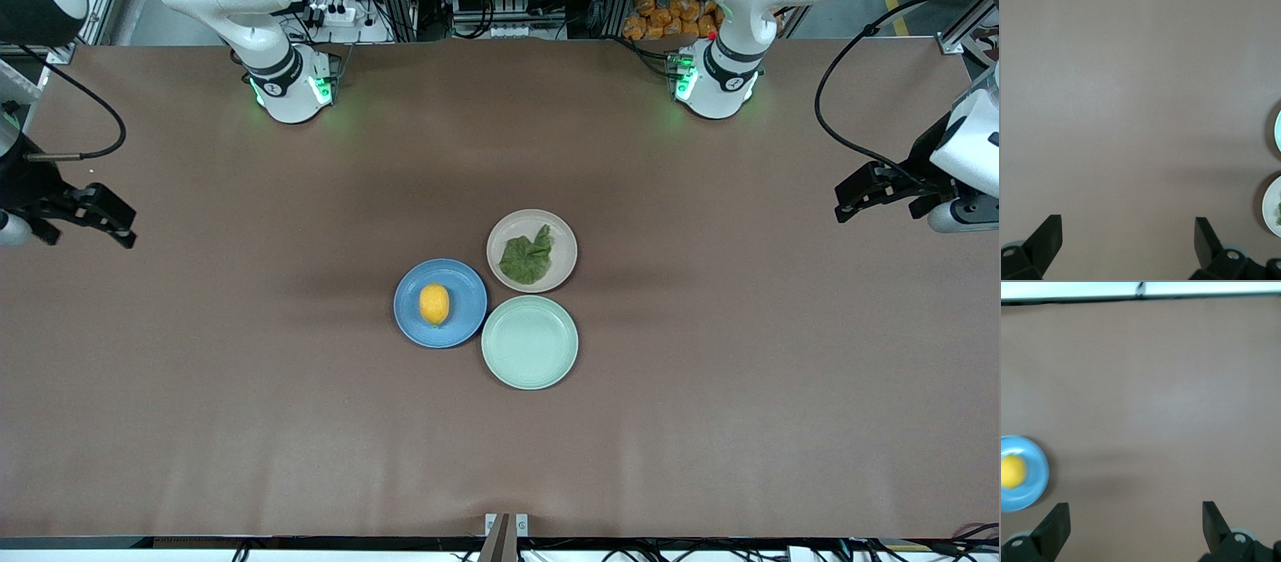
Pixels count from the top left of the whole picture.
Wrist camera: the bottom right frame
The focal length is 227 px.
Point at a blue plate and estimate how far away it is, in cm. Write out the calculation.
Position in the image: (1035, 457)
Edges: (1008, 435), (1008, 512)
Apparent size = 512 - 435 = 77 px
Physical size: about 20.2 cm
Distance from the camera = focal length * physical size / apparent size = 227 * 20.2 / 77 = 59.6 cm
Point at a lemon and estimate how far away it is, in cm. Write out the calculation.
Position in the image: (1011, 471)
Edges: (1005, 488), (1016, 455)
Apparent size = sqrt((1016 - 1005)^2 + (488 - 455)^2) = 35 px
Physical size: about 8.3 cm
Distance from the camera = focal length * physical size / apparent size = 227 * 8.3 / 35 = 53.8 cm
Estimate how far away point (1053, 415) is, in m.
0.620
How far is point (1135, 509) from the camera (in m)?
0.614
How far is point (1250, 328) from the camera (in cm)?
61.5
